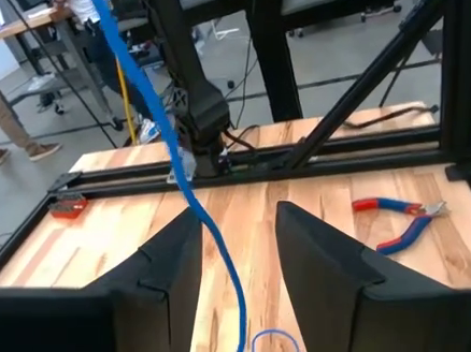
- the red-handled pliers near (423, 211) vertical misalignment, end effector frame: Down 6 inches
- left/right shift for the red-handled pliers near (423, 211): Right 10 inches
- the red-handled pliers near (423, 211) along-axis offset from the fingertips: 11 inches
